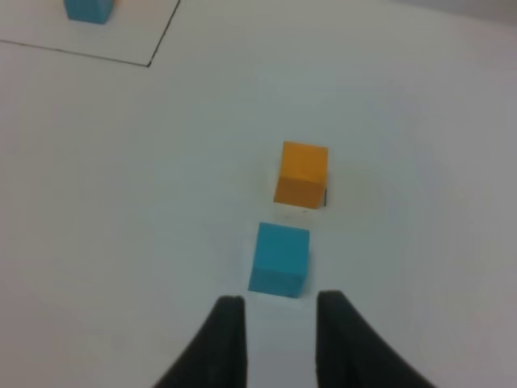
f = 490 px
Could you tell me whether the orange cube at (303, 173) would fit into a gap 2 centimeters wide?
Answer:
Nope
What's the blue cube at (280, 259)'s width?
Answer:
4.1 centimeters
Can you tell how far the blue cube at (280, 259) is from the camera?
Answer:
36.1 centimeters
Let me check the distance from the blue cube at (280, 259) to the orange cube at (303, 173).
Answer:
8.4 centimeters
